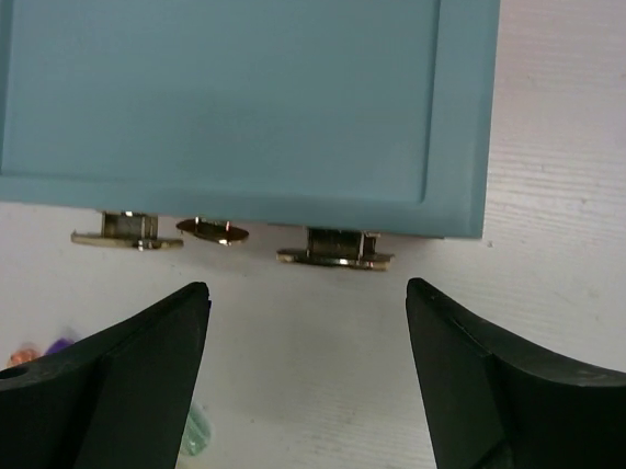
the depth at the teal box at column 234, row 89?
12.2 cm.
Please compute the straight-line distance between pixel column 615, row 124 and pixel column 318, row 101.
20.0 cm.
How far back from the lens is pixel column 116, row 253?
29.4 cm.
